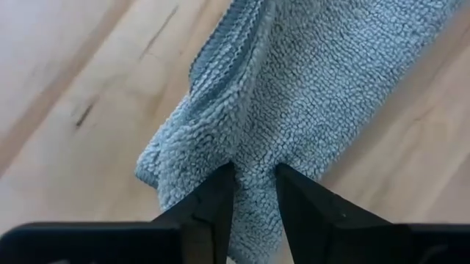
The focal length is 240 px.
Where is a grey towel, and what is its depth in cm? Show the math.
Location: (302, 62)
Opposite edges: (214, 32), (355, 136)
Size in the image = √((355 - 214)² + (136 - 32)²) = 175 px
True size ≈ 7.7 cm
Distance from the camera = focal length × true size / size in the image = 240 × 7.7 / 175 = 10.6 cm
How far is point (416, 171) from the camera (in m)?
0.120
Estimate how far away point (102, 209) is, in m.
0.099
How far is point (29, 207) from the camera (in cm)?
9.5
